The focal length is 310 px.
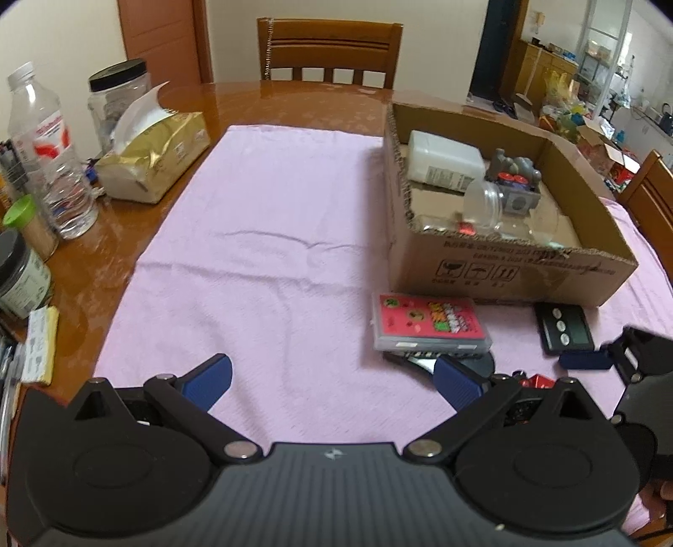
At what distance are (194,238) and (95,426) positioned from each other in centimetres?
24.6

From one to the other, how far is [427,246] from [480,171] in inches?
6.38

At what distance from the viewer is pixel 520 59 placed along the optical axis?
234.7cm

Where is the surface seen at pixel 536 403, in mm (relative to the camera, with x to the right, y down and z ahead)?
(62, 37, 76)

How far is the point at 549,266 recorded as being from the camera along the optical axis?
0.673 ft

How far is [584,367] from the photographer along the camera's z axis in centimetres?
18.6

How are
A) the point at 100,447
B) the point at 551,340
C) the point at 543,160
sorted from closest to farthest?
the point at 100,447 → the point at 551,340 → the point at 543,160

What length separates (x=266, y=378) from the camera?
205 millimetres

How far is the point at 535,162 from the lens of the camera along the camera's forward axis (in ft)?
1.22

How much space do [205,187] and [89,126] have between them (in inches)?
42.98

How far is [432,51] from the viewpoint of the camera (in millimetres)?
1495

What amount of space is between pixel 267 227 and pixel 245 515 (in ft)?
0.89

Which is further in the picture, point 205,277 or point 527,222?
point 527,222

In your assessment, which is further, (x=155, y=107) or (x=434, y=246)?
(x=155, y=107)

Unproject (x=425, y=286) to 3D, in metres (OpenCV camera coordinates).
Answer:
(0.071, 0.002, 0.235)

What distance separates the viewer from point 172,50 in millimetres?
1262

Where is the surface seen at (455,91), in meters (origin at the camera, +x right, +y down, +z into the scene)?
(0.819, -1.283, 1.698)

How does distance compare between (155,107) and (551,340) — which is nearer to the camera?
(551,340)

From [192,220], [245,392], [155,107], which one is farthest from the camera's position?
[155,107]

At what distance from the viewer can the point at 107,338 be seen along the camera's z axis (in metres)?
0.21

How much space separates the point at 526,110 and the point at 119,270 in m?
3.96

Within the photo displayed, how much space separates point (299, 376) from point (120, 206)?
11.86 inches

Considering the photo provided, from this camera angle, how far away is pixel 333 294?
0.817 ft
